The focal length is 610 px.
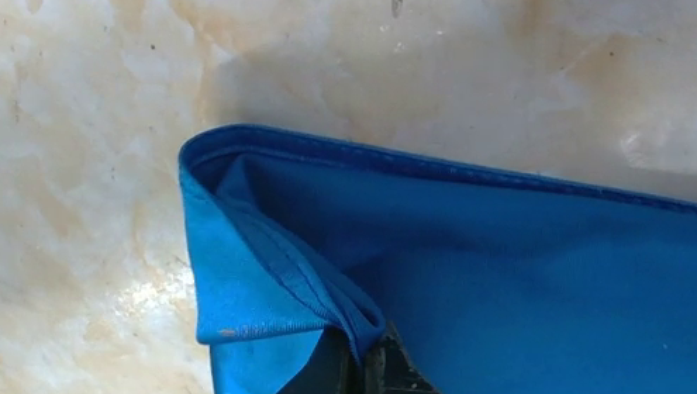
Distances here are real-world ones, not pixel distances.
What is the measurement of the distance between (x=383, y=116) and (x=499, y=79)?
0.095ft

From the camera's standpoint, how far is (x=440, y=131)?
5.81 inches

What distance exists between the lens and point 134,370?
0.795 feet

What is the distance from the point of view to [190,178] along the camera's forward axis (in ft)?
0.50

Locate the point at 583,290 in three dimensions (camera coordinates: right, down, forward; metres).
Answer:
(0.061, 0.024, 0.154)

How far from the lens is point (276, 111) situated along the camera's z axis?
0.16 meters

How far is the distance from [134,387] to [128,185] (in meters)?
0.10

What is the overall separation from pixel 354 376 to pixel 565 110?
0.08 meters

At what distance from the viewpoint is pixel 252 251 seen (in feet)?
0.47

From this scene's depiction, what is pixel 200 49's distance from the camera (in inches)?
6.18

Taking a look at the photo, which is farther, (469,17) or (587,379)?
(587,379)

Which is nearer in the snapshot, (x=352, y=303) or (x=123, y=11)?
(x=352, y=303)

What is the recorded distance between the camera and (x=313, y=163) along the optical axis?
0.517ft

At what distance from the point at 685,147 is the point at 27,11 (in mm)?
167

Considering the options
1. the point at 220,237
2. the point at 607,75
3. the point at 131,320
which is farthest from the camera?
the point at 131,320

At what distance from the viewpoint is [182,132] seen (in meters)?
0.17

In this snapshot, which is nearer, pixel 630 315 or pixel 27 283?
pixel 630 315

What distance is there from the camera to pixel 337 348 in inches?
4.63

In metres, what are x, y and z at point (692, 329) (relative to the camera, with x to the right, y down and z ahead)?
(0.087, 0.034, 0.149)

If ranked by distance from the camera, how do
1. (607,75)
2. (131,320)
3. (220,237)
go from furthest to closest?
1. (131,320)
2. (220,237)
3. (607,75)

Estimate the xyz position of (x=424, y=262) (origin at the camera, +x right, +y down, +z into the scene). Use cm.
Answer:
(2.1, 1.8, 16.3)

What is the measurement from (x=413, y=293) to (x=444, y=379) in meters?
0.03

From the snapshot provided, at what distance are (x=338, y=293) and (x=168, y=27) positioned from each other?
7.9cm
